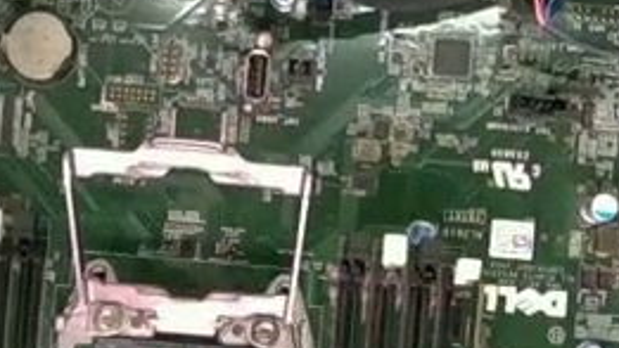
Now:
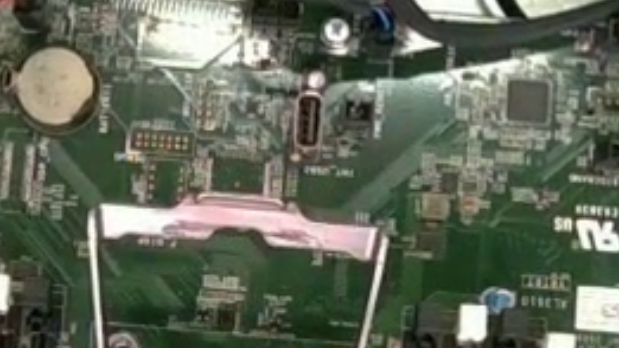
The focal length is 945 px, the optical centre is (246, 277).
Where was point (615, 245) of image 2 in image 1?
[526, 183]
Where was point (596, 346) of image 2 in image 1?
[506, 271]
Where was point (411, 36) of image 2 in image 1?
[347, 2]
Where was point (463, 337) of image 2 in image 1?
[387, 262]
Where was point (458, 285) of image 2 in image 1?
[388, 218]
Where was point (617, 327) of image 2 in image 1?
[526, 255]
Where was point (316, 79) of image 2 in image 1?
[264, 39]
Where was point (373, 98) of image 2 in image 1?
[315, 55]
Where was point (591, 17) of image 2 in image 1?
out of view
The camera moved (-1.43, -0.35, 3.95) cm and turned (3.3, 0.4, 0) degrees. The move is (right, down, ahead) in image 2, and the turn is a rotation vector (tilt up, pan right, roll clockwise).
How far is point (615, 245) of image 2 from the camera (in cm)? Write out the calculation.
Match in image 1: (526, 183)
Lens distortion: small
Corrected for the turn = (526, 183) rotated by (-3.3, -0.4, 0) degrees = (518, 238)
Parallax in x = 518 − 615 = -97 px
Pixels from centre = 518 − 246 = 272 px
Depth = (focal length × move right − pixels from centre × move ahead) / parallax = (945 × (-1.43) − 272 × 3.95) / (-97) = (-1351.35 − 1074.4) / (-97) = -2425.75 / (-97) = 25.0 cm
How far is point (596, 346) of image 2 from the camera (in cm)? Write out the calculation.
Match in image 1: (506, 271)
Lens distortion: small
Corrected for the turn = (506, 271) rotated by (-3.3, -0.4, 0) degrees = (499, 325)
Parallax in x = 499 − 596 = -97 px
Pixels from centre = 499 − 246 = 253 px
Depth = (focal length × move right − pixels from centre × move ahead) / parallax = (945 × (-1.43) − 253 × 3.95) / (-97) = (-1351.35 − 999.35) / (-97) = -2350.7 / (-97) = 24.2 cm
